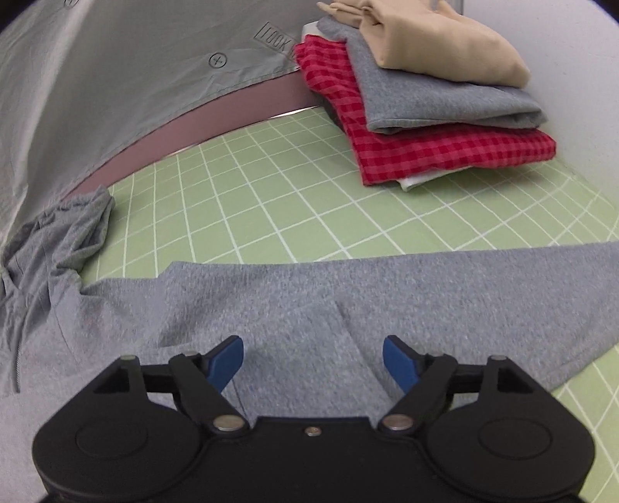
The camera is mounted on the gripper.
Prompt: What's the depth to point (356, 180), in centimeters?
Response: It's about 28.1 cm away.

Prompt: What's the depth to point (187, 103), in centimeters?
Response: It's about 36.3 cm away.

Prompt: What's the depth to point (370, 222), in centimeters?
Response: It's about 23.9 cm away.

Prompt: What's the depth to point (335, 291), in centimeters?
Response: It's about 19.4 cm away.

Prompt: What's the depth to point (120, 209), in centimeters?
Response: It's about 30.6 cm away.

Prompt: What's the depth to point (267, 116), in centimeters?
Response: It's about 42.0 cm away.

